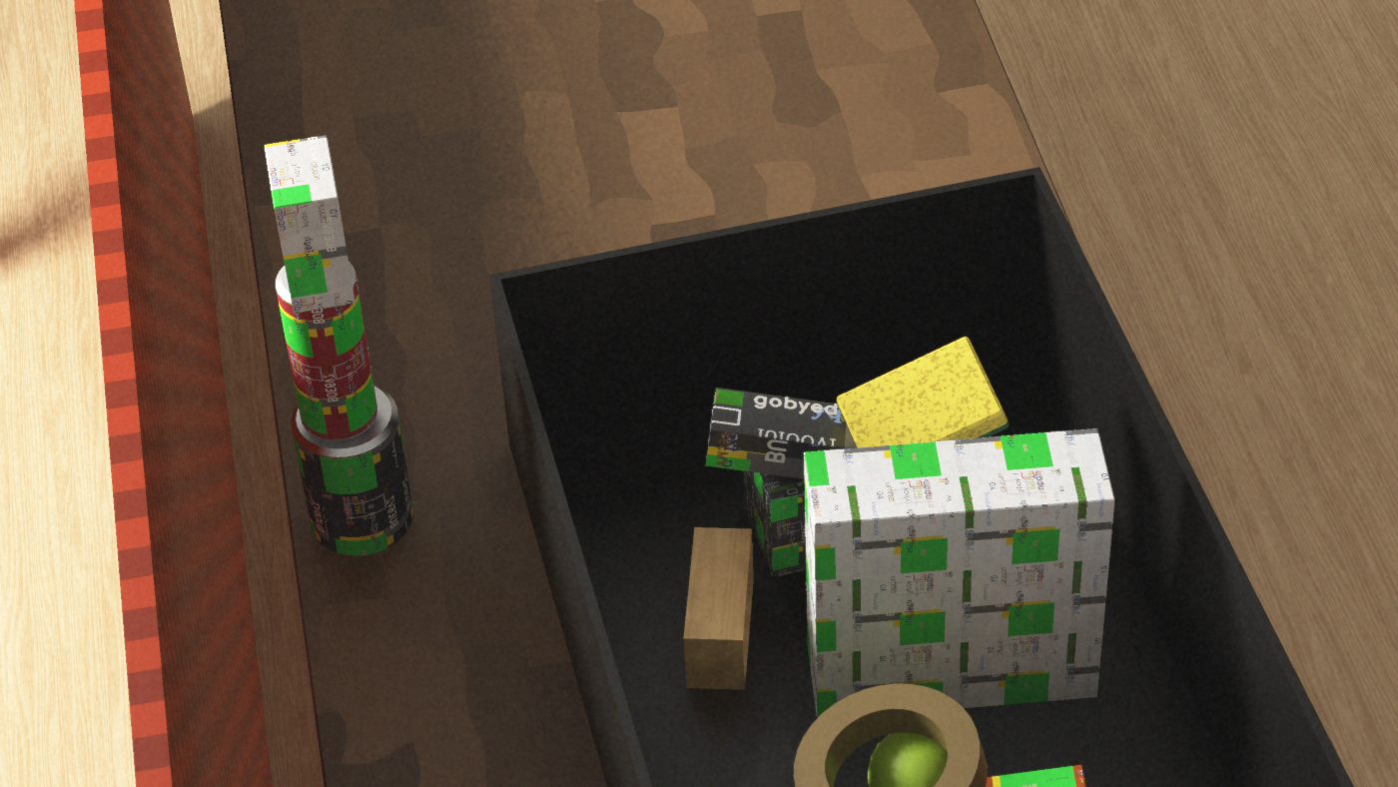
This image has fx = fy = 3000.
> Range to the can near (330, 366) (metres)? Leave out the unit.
2.00
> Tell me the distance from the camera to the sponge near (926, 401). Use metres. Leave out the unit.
1.99
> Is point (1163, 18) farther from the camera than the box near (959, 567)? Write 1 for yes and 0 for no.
1
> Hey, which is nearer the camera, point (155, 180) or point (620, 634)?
point (620, 634)
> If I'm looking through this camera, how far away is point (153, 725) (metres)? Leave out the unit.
1.71
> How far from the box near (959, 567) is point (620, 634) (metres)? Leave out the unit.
0.28
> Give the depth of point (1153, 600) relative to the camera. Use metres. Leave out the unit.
2.05
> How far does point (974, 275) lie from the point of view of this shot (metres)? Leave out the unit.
2.19
